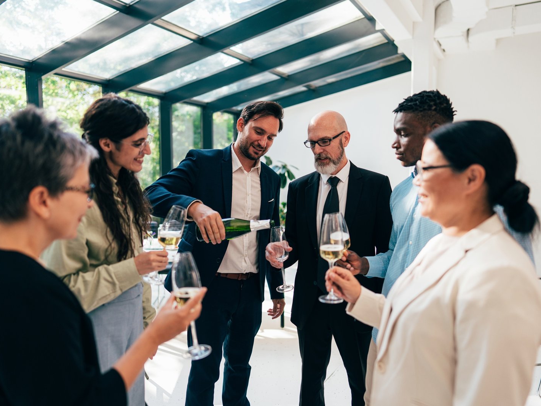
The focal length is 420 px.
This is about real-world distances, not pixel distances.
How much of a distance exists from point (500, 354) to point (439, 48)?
6.12 m

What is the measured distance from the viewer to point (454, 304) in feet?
3.65

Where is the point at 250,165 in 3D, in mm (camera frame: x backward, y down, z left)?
(-2526, -224, 120)

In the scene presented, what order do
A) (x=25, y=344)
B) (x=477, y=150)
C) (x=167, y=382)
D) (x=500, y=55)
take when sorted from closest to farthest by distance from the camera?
1. (x=25, y=344)
2. (x=477, y=150)
3. (x=167, y=382)
4. (x=500, y=55)

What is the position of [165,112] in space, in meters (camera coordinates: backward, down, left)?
(-6.56, -1.41, 1.62)

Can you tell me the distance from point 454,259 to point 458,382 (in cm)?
32

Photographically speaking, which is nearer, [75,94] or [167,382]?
[167,382]

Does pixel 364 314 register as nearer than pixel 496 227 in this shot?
No

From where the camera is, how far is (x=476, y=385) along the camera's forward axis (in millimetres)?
1022

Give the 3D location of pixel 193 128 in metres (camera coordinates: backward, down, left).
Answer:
(-7.44, -1.30, 1.36)

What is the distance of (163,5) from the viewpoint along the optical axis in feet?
12.2

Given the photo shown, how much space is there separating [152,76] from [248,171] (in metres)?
3.27

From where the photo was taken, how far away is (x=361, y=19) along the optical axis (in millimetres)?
5331

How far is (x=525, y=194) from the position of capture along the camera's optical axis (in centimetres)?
115

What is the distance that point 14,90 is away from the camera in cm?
431

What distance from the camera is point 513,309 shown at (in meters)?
1.00

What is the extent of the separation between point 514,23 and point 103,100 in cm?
528

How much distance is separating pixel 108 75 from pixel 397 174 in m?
5.24

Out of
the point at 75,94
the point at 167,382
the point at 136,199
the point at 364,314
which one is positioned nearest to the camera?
the point at 364,314

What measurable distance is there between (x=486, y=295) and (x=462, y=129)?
462mm

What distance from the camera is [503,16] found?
5158 millimetres

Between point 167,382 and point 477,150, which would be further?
point 167,382

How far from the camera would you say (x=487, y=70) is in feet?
21.1
